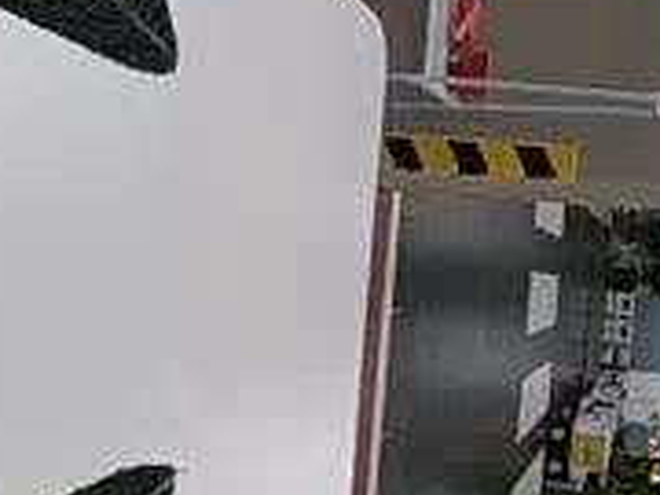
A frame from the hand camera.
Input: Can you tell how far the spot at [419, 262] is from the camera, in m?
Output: 3.63
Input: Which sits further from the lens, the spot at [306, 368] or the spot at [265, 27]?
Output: spot at [306, 368]
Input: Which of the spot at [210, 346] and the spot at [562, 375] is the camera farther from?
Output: spot at [562, 375]
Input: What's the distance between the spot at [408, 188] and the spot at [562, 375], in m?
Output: 6.92
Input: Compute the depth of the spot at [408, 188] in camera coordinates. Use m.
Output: 2.81
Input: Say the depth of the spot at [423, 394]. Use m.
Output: 3.82
